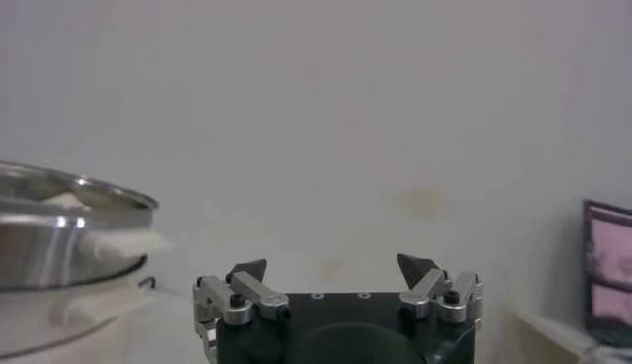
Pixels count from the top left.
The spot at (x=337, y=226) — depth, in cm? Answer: I'd estimate 68.7 cm.
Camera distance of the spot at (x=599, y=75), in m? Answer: Somewhere near 0.690 m.
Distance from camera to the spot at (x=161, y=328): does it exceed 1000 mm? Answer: no
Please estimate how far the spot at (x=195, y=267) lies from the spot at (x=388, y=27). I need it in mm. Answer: Roughly 657 mm in a straight line.
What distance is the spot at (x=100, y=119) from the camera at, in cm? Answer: It's 71.3 cm away.
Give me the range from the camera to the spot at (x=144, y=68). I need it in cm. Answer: Maybe 71.5 cm.
